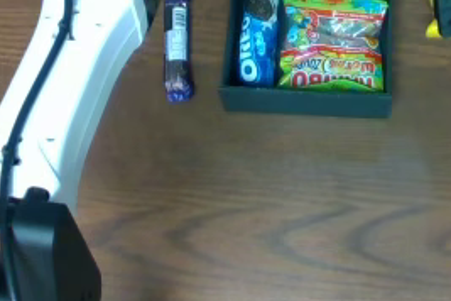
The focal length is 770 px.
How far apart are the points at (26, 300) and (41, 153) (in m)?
0.085
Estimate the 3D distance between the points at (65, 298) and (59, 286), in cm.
1.4
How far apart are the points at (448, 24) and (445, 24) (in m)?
0.004
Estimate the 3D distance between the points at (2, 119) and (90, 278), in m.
0.115
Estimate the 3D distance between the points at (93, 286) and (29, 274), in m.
0.074
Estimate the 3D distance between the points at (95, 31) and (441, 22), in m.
0.468
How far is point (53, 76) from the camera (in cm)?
48.8
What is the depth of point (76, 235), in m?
0.462
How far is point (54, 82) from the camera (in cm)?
48.6
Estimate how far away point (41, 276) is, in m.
0.436
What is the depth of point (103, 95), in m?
0.531
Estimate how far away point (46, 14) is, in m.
0.520
